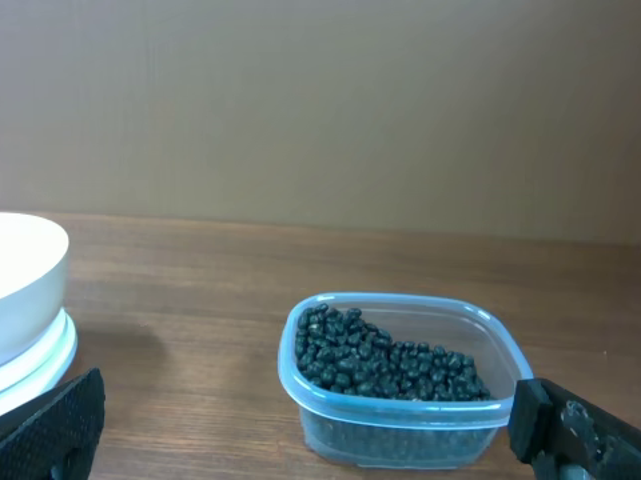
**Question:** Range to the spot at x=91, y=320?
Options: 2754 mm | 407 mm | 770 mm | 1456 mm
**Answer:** 407 mm

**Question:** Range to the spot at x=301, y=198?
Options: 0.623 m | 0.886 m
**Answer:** 0.623 m

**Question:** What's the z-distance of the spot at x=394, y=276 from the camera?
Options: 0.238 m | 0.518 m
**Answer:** 0.518 m

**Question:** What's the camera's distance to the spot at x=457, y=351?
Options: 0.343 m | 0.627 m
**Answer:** 0.343 m

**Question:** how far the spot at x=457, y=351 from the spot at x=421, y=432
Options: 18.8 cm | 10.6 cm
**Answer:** 10.6 cm

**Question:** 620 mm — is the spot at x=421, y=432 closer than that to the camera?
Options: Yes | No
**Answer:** Yes

